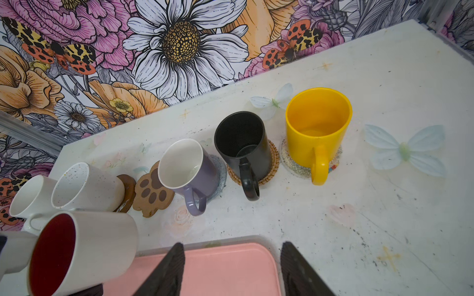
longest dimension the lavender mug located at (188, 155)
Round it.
Approx. 4 inches.
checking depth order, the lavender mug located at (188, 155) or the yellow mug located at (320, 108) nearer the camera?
The yellow mug.
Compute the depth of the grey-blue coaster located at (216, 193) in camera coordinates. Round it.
Approx. 13 inches.
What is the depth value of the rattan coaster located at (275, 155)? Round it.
Approx. 13 inches.
